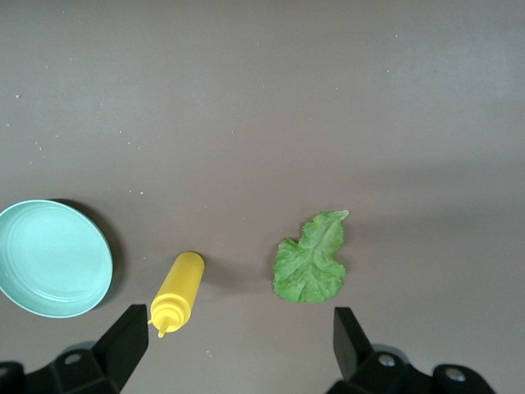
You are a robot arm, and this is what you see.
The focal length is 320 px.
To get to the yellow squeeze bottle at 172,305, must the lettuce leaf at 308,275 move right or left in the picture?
left

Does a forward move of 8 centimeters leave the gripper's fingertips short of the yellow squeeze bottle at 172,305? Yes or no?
yes

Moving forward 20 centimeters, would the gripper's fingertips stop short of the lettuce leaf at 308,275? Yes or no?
yes

